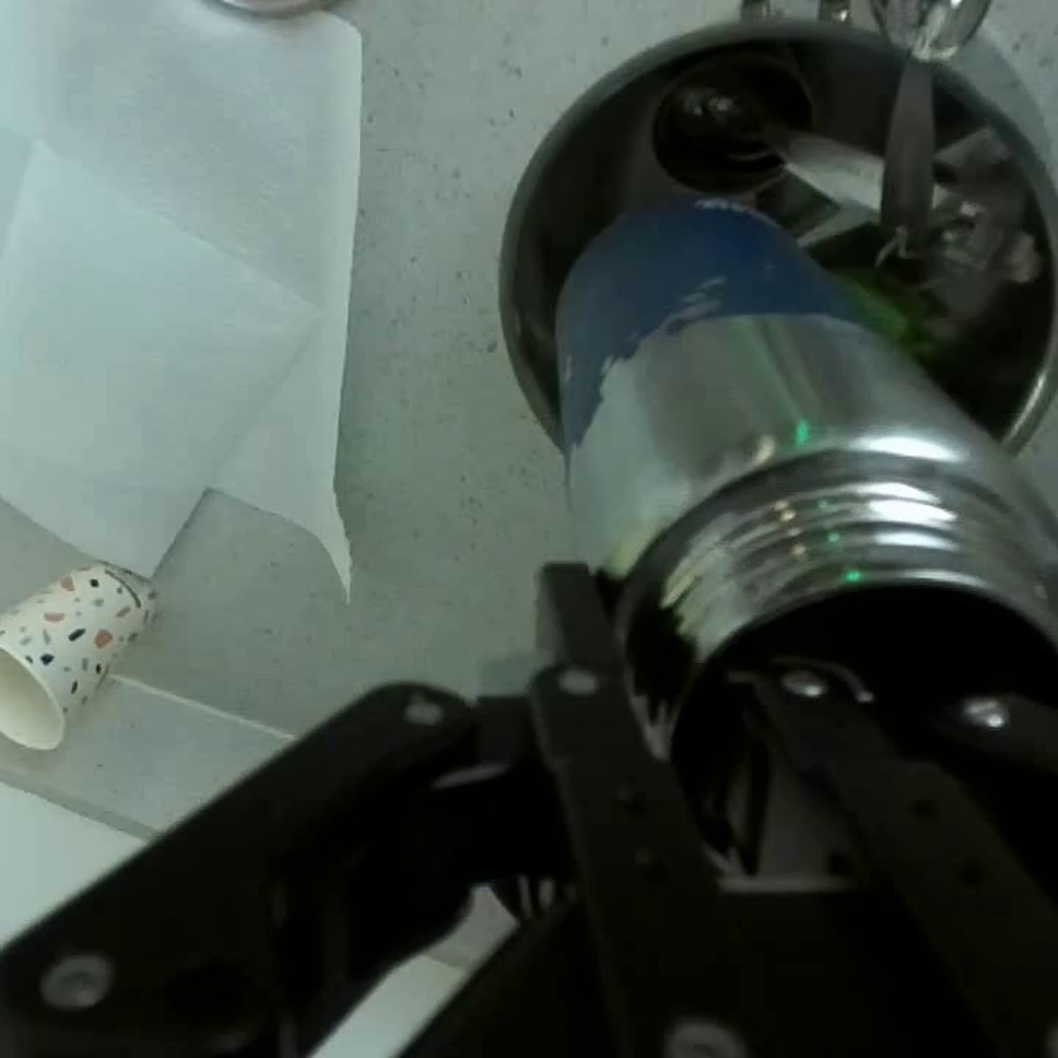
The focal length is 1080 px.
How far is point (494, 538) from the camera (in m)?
0.563
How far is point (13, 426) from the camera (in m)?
0.630
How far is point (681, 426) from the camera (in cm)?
16.7
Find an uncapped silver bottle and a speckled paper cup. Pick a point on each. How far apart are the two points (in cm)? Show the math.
Uncapped silver bottle: at (789, 396), depth ≈ 16.2 cm
Speckled paper cup: at (62, 645), depth ≈ 64.6 cm
Offset across the image ≈ 28.8 cm
Depth offset = 64.6 - 16.2 = 48.4 cm
Distance = √(offset across the image² + depth offset²) = √(28.8² + 48.4²) = 56.3 cm
